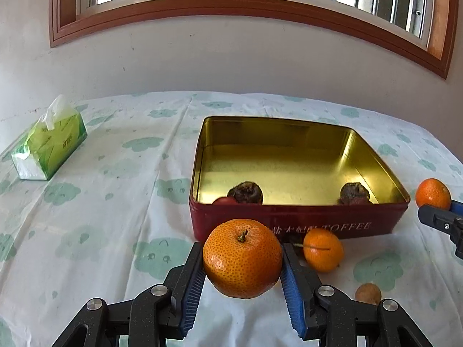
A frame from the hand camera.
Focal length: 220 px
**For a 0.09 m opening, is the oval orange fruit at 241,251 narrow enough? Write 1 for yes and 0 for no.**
1

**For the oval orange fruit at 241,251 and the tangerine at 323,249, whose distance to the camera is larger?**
the tangerine

